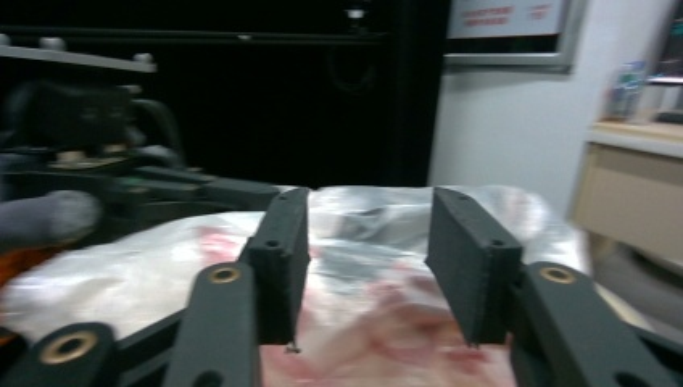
3D dist the spot at pixel x=622, y=234 to the spot at pixel x=590, y=134: 15 inches
camera range to the spot at pixel x=36, y=186: 7 inches
the spot at pixel x=640, y=155 range from camera: 47 inches
the spot at pixel x=622, y=234 depth estimate: 51 inches
camera range to the spot at pixel x=590, y=134: 50 inches
sensor-to-spot at pixel x=240, y=274 distance: 3 inches
depth offset the spot at pixel x=538, y=176 relative to the spot at pixel x=282, y=282: 55 inches
